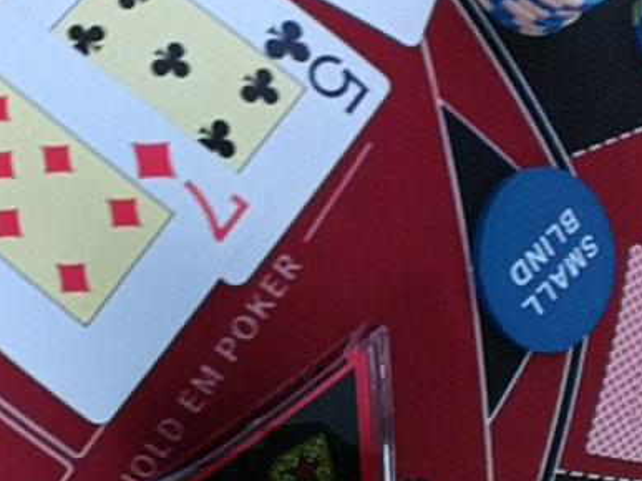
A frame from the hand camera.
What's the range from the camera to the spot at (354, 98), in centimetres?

13.5

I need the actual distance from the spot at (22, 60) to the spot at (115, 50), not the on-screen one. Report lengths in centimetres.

2.2

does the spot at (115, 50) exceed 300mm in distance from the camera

no

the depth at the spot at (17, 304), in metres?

0.110

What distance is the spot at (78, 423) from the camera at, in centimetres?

11.2

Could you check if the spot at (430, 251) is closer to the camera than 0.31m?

yes

